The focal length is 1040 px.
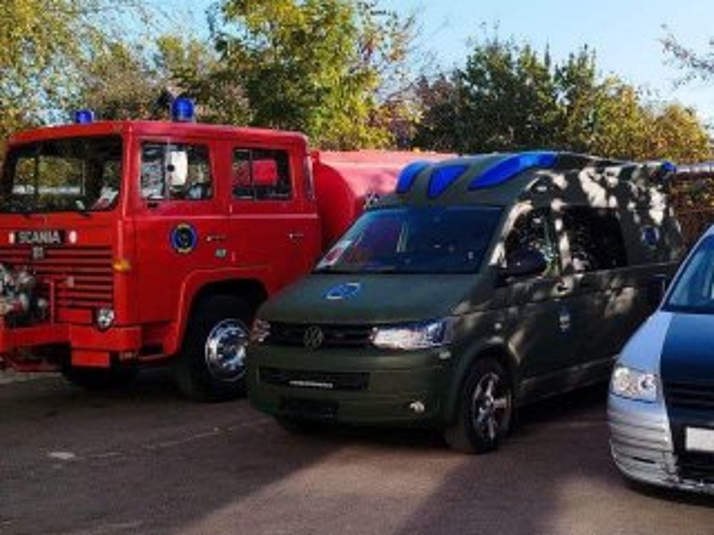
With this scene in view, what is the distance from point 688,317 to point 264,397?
128 inches

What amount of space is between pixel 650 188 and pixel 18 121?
8024 mm

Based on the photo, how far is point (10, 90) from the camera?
43.1ft

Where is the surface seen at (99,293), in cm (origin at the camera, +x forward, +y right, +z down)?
(938, -223, 22)

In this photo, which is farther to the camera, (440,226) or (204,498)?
(440,226)

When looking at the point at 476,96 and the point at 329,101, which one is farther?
the point at 476,96

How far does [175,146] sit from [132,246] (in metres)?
1.09

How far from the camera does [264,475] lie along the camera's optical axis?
7328mm

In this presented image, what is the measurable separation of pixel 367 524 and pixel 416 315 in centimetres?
176

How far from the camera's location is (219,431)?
8903mm

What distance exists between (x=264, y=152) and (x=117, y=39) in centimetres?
424

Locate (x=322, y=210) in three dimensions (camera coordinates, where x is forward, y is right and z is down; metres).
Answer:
(11.64, -0.37, -0.63)

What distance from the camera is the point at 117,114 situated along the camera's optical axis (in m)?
26.5

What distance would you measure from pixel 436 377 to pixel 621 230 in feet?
10.2

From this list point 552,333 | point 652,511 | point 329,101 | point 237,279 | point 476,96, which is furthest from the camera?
point 476,96

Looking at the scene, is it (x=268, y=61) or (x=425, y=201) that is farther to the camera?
(x=268, y=61)

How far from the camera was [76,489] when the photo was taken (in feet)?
23.7

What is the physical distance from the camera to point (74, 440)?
884 centimetres

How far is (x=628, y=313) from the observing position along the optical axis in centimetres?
931

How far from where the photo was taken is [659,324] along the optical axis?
21.2 feet

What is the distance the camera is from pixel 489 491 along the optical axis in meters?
6.68

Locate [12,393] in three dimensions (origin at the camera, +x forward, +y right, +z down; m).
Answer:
(11.30, -3.55, 1.30)

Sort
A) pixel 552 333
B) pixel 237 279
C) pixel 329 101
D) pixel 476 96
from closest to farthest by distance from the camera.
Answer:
pixel 552 333 < pixel 237 279 < pixel 329 101 < pixel 476 96
